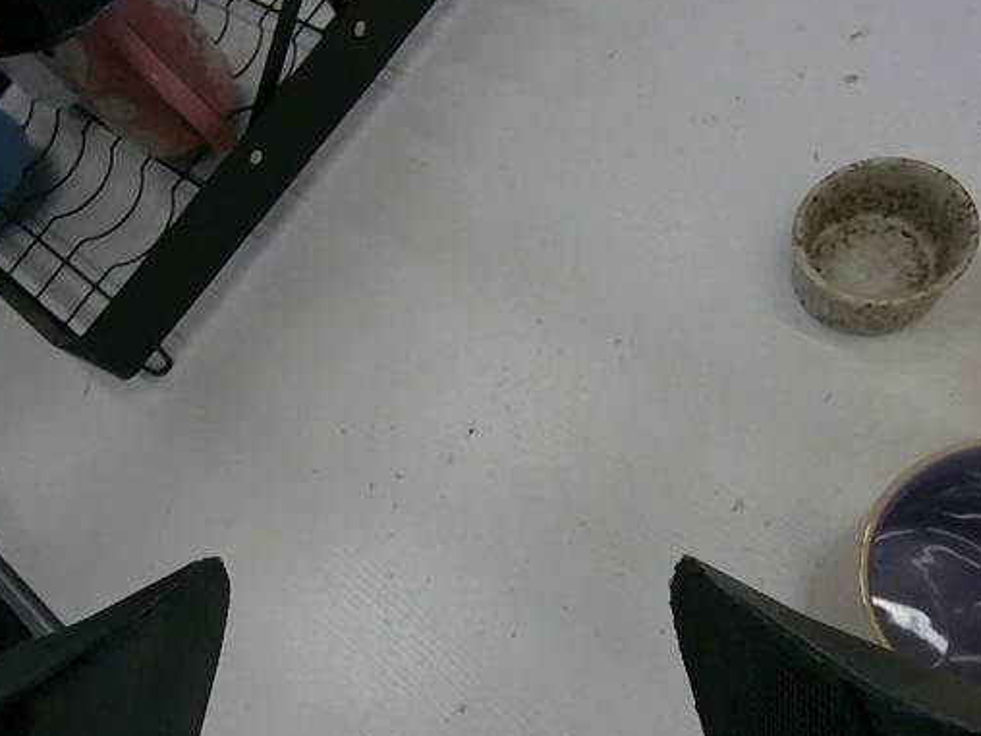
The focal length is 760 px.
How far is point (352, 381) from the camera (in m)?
0.43
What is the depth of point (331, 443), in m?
0.42
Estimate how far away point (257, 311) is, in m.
0.46
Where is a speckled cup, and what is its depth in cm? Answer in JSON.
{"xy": [889, 228], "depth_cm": 35.3}
